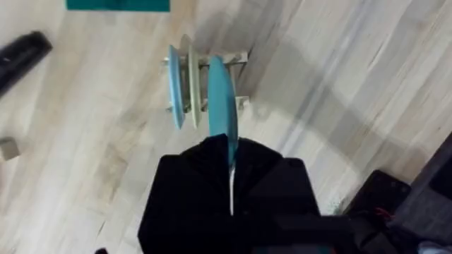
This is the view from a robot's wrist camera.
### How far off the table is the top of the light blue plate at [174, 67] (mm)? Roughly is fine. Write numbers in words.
One hundred twenty-one millimetres

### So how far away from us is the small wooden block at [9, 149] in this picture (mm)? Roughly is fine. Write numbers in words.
Four hundred forty-four millimetres

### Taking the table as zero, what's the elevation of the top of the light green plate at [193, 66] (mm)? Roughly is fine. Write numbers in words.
One hundred eighteen millimetres

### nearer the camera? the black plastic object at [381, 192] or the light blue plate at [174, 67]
The light blue plate

